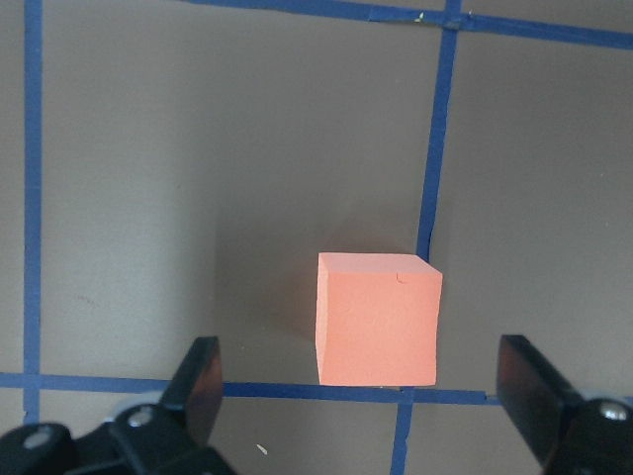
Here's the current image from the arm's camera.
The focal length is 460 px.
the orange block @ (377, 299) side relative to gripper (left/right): Right.
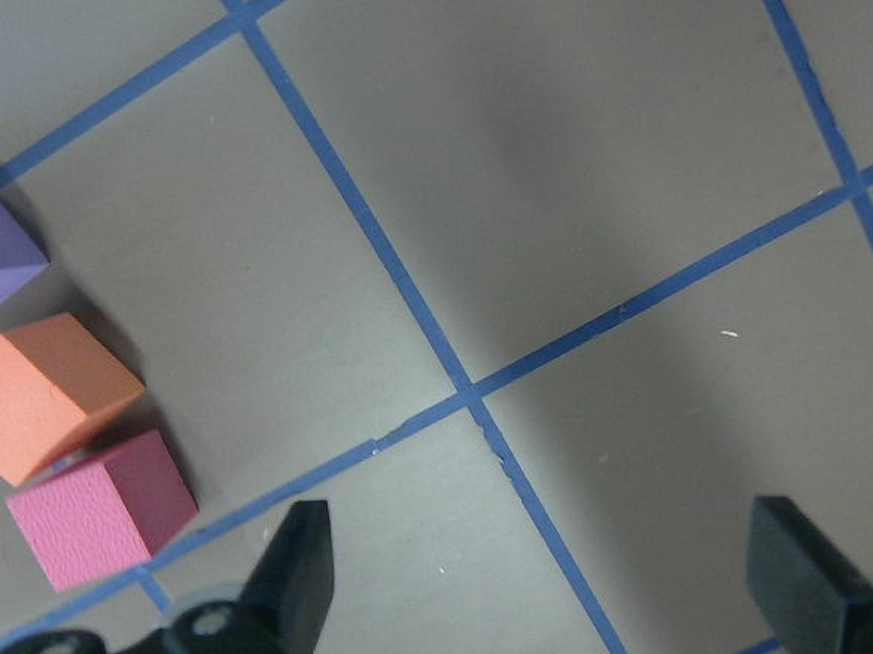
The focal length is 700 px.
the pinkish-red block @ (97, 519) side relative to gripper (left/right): Left.
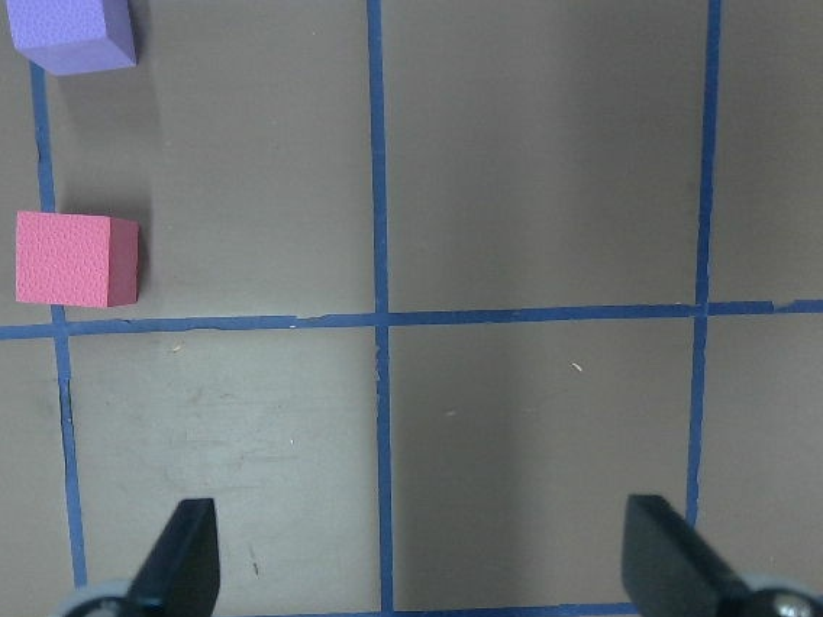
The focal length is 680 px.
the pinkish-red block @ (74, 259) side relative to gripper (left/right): Left.
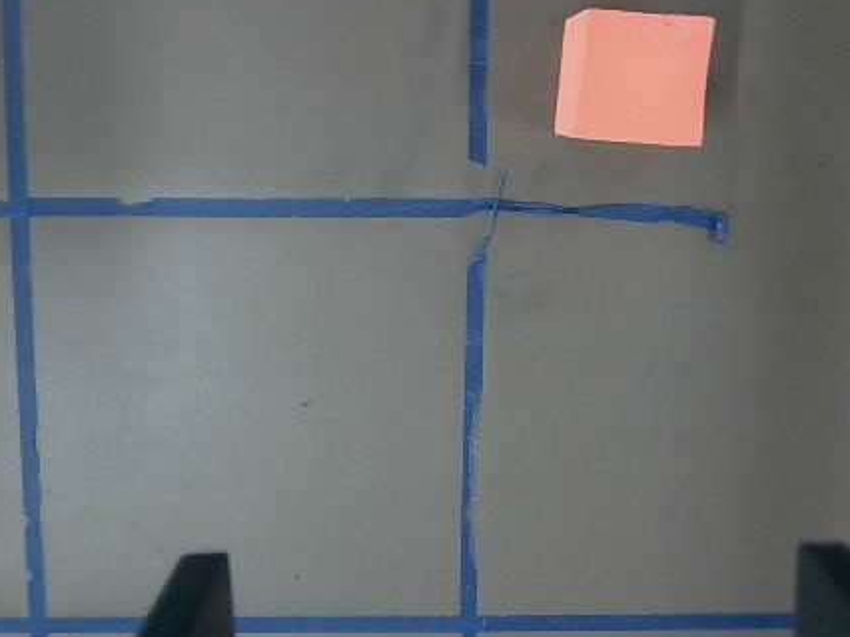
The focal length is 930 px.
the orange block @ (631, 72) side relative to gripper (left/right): Right.
